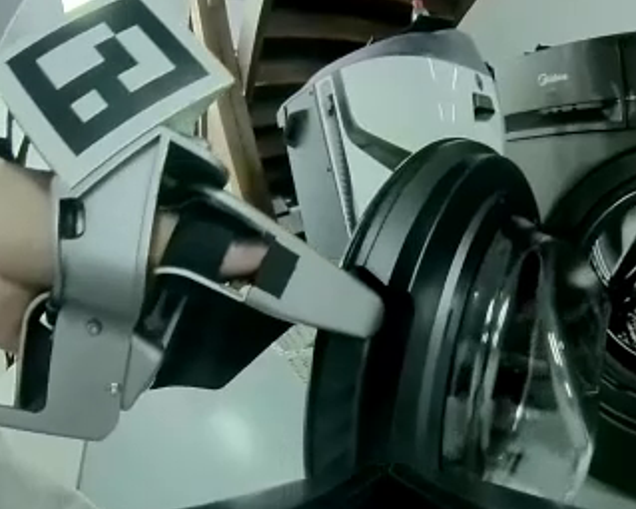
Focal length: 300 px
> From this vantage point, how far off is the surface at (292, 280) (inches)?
4.9 inches.
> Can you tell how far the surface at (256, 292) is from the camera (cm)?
11.8 centimetres.
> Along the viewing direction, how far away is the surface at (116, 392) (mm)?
101 millimetres.
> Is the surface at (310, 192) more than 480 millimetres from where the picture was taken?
Yes.
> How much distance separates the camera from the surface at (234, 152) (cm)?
157.8 centimetres.
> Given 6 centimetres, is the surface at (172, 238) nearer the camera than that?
No.
